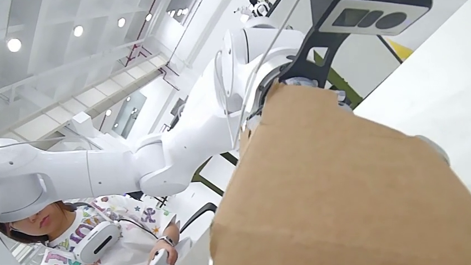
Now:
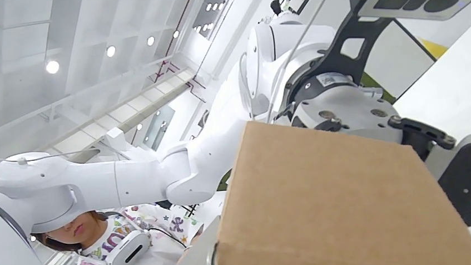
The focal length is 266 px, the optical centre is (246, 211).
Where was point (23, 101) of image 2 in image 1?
out of view
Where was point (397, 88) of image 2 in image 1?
[364, 88]
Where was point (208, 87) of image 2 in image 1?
[181, 74]
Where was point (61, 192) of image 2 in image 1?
[30, 181]
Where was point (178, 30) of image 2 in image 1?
[151, 13]
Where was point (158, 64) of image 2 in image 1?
[129, 47]
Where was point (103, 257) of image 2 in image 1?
[71, 248]
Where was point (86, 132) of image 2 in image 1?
[50, 116]
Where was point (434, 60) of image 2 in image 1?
[399, 62]
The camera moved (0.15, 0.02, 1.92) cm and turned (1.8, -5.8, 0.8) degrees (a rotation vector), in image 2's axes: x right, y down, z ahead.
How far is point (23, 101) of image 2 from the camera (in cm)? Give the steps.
In image 1: out of view, so can't triangulate
Estimated depth: about 422.9 cm
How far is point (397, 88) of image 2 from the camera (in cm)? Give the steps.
In image 1: (364, 88)
Lens distortion: too large to triangulate
Estimated depth: about 123.3 cm
